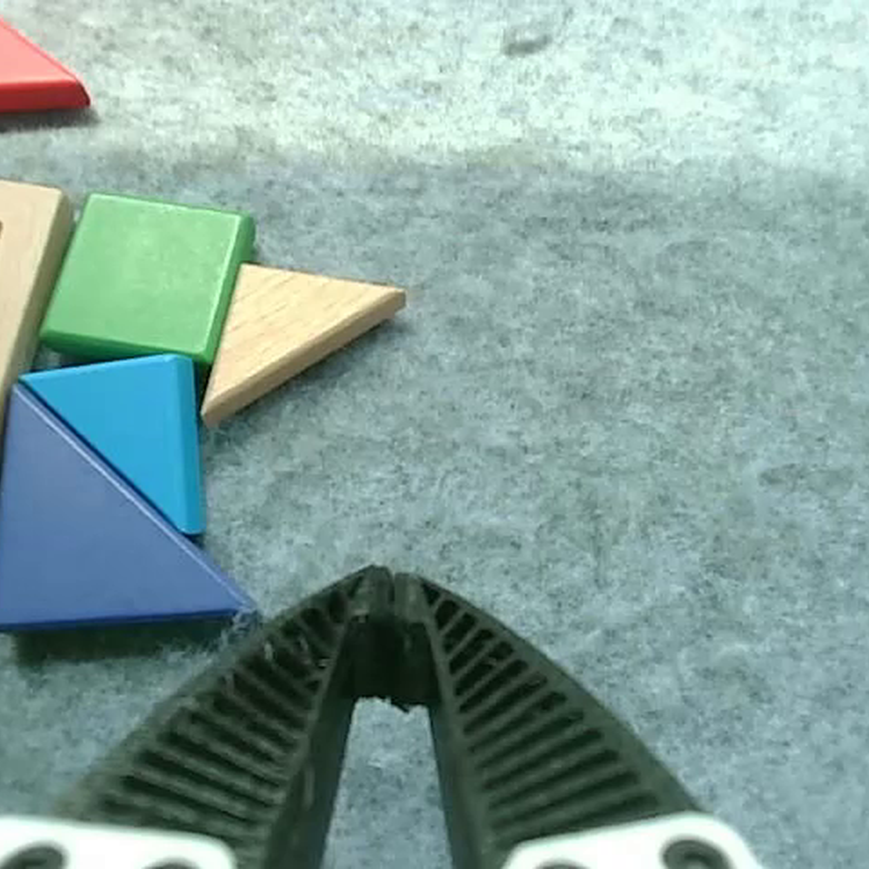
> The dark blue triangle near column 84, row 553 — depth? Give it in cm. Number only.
14.8
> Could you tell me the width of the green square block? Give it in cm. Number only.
3.5
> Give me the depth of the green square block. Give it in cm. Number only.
16.6
